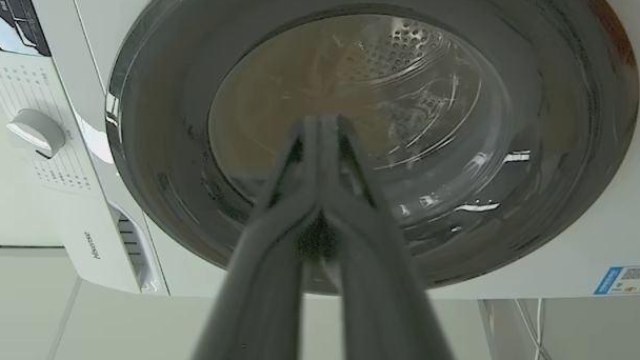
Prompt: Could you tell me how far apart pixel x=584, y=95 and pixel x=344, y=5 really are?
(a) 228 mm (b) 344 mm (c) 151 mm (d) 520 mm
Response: a

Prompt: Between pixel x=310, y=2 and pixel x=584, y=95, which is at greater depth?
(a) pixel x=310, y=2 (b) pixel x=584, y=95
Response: b

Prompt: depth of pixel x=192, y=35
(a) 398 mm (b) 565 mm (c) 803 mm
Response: a

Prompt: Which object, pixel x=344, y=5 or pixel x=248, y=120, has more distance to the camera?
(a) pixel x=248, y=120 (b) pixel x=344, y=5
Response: a

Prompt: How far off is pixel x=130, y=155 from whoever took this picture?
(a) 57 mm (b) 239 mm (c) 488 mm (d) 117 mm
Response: c

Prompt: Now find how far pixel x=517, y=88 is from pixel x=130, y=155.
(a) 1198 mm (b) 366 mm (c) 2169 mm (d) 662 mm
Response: b

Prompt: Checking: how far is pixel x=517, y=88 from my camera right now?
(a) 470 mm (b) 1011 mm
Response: a

